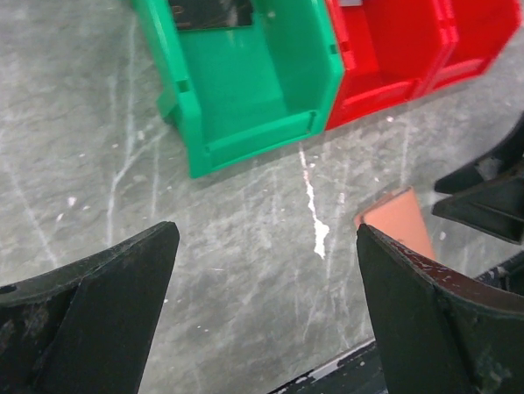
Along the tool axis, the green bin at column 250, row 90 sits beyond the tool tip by 0.176 metres.
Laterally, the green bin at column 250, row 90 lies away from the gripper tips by 0.029 metres to the left.
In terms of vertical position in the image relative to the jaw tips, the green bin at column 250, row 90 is further up.
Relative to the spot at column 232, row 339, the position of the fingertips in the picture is higher.
